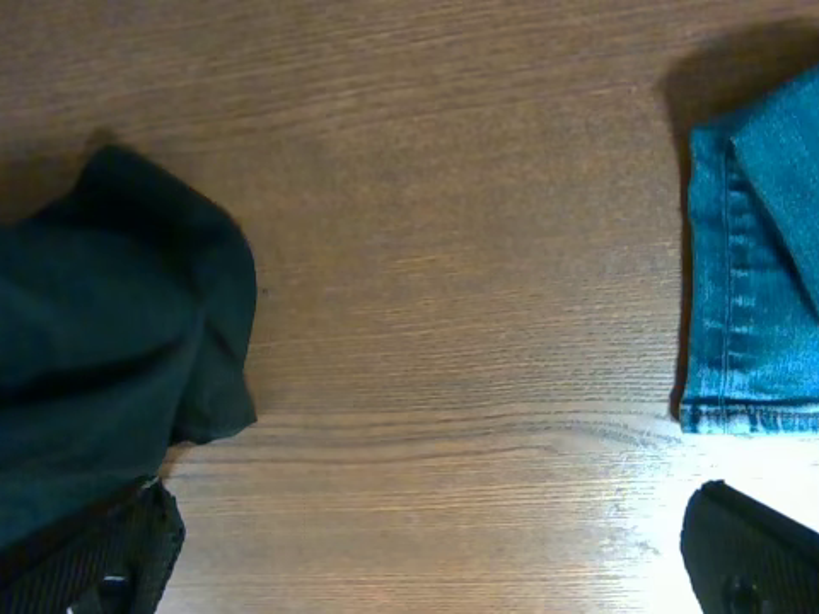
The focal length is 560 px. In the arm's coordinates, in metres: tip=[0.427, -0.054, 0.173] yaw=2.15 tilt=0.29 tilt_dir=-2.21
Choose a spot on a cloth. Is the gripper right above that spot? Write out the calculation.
Cloth: at (72, 314)
Spot straight below the gripper: (469, 321)
Error right in the image ≈ -0.157 m
Error up in the image ≈ 0.011 m
Image right, in the arm's axes = (cos(yaw), sin(yaw)) = (cos(2.15), sin(2.15)) = (-0.547, 0.837)
Image up, in the arm's axes = (-sin(yaw), cos(yaw)) = (-0.837, -0.547)
Move = error right * image right + error up * image up = -0.157 * (-0.547, 0.837) + 0.011 * (-0.837, -0.547) = (0.077, -0.137) m
Target = tip + move = (0.427, -0.054) + (0.077, -0.137) = (0.504, -0.191) m
Distance to move = sqrt(0.077^2 + (-0.137)^2) = 0.157 m
Lined up (within 0.02 m)? 0.157 >= 0.02, so no
